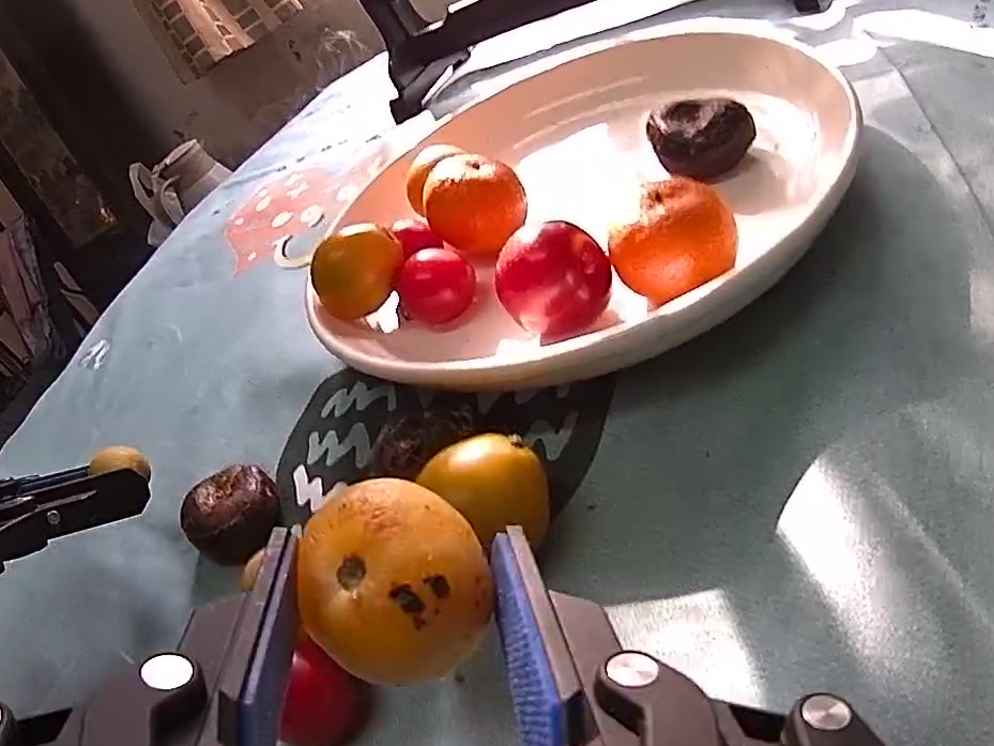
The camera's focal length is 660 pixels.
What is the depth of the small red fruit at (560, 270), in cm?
21.8
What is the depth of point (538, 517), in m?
0.17
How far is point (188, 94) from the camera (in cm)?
150.7
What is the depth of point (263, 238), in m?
0.48
